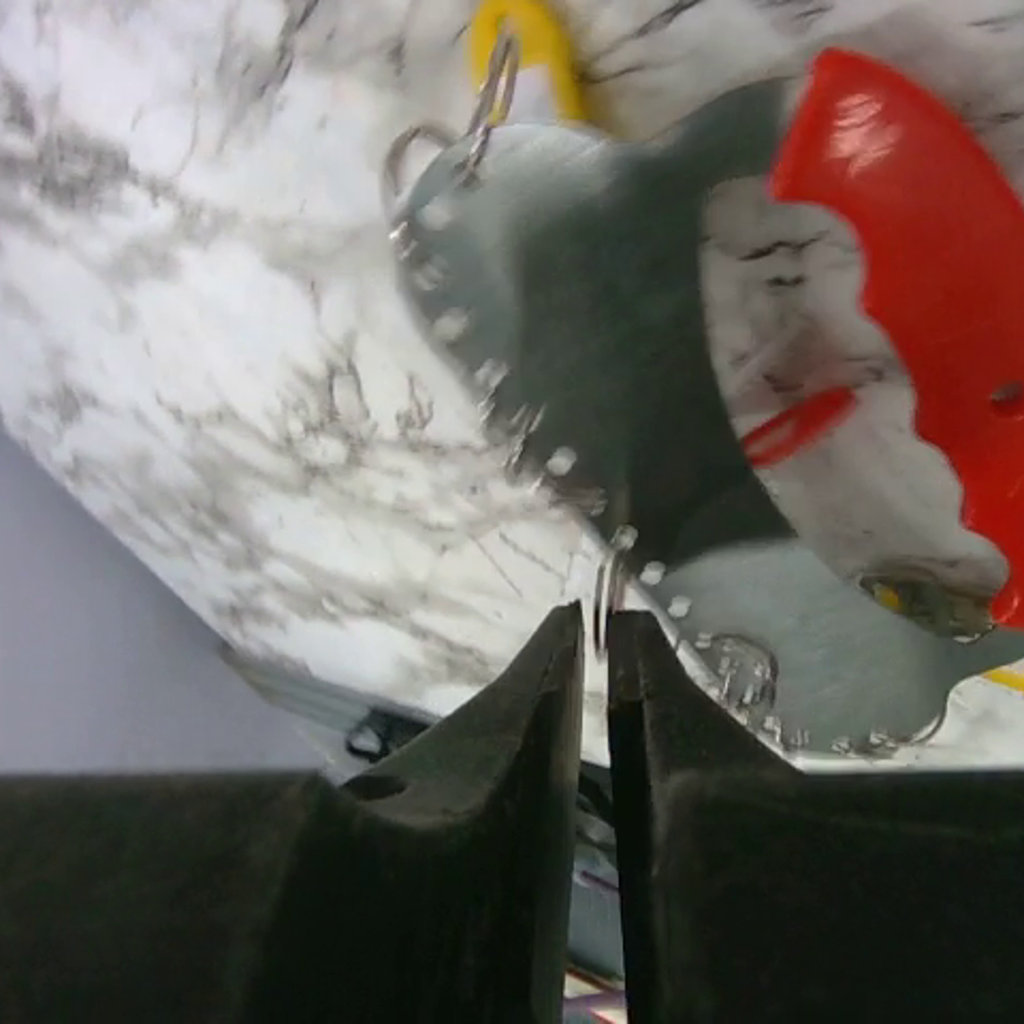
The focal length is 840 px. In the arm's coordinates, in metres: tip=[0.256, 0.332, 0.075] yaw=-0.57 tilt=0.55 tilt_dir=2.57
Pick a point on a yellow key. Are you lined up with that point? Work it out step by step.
Yellow key: pixel (545, 84)
Going straight down, the gripper lands at: (737, 431)
Gap right in the image ~ -0.042 m
Gap up in the image ~ 0.065 m
Image right, in the arm's axes = (cos(yaw), sin(yaw)) = (cos(-0.57), sin(-0.57)) = (0.842, -0.540)
Image up, in the arm's axes = (-sin(yaw), cos(yaw)) = (0.540, 0.842)
Move = gap right * image right + gap up * image up = -0.042 * (0.842, -0.540) + 0.065 * (0.540, 0.842) = (0.000, 0.077) m
Goal = tip + move = (0.256, 0.332) + (0.000, 0.077) = (0.256, 0.409) m
Distance to move = sqrt(0.000**2 + 0.077**2) = 0.077 m
Lined up (within 0.02 m)? 0.077 >= 0.02, so no
